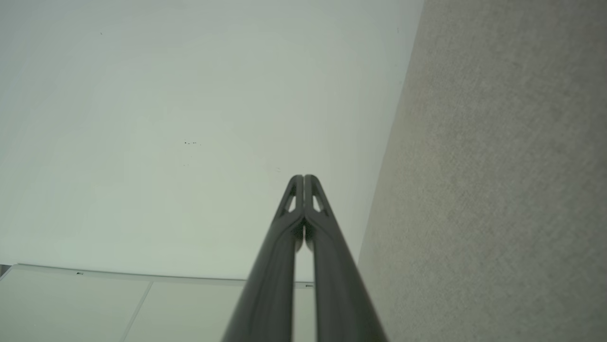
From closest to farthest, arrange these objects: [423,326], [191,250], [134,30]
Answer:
[423,326]
[134,30]
[191,250]

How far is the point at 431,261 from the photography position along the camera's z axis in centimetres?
24.9

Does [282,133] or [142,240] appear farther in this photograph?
[142,240]

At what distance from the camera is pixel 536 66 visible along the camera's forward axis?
5.30 inches

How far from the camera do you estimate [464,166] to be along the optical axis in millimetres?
199

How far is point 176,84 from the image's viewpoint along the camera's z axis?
546 millimetres

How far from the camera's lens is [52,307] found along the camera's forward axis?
69.4 centimetres

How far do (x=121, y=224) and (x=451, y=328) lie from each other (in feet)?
3.12

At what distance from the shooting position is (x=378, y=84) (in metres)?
0.54

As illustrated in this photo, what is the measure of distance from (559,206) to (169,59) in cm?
65.4

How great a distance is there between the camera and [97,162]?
66.5 centimetres

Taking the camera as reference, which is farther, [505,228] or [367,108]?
[367,108]

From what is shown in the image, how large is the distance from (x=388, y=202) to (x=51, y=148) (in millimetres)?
927

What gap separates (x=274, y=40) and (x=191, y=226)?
632 mm

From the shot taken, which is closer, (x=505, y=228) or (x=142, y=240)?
(x=505, y=228)

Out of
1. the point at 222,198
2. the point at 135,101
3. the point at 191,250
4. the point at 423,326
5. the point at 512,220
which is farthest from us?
the point at 191,250

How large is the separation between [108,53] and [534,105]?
0.73m

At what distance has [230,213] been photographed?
731 mm

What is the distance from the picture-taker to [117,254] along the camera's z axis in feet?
2.83

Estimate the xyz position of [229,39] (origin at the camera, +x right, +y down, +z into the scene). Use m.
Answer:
(-0.161, -0.282, 0.500)

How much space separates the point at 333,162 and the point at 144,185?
22.88 inches

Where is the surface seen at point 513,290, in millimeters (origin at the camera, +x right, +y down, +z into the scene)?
(144, 84, 150)

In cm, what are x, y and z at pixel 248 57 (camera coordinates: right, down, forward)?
(-12.2, -25.1, 52.1)
